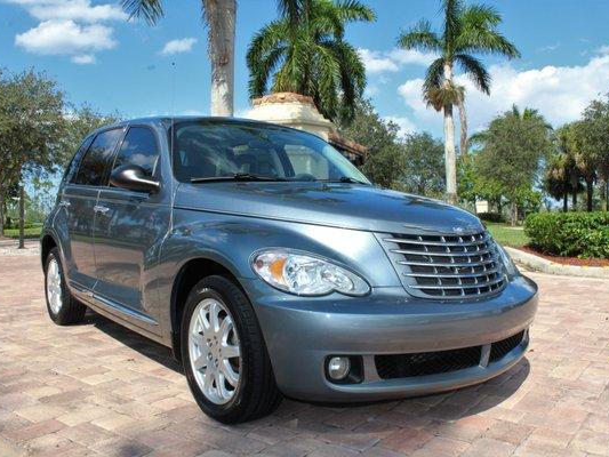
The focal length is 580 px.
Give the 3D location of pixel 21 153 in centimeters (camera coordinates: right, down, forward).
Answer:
(-1280, -338, 2652)

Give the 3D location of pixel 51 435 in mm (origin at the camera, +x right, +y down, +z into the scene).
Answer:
(-1309, 1075, 3041)

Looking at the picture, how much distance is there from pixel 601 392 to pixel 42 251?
521 centimetres

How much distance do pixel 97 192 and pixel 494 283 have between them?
3.09 m

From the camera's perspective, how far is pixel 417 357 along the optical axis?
2.85 metres

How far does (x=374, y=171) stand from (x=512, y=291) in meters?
36.5

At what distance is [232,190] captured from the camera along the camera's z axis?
11.1 feet

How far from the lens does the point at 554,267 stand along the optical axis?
971 centimetres

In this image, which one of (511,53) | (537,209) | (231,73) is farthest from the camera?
(537,209)

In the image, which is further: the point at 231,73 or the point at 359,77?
the point at 359,77

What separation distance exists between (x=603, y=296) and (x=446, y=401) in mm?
4800

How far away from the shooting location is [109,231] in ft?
14.0

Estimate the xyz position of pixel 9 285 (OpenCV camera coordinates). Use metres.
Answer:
(-4.59, 0.88, 9.13)

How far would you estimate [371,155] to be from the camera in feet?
128

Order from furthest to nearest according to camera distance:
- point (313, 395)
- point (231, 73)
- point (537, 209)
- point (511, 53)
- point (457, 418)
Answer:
point (537, 209), point (511, 53), point (231, 73), point (457, 418), point (313, 395)

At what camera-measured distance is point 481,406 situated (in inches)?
136

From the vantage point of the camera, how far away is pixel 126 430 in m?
3.11

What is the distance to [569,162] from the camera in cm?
4685

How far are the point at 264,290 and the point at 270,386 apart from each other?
0.52 meters

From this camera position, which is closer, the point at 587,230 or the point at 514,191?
the point at 587,230

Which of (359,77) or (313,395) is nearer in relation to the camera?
(313,395)

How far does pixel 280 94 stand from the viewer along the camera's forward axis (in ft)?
37.1

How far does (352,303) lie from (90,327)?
3764 millimetres
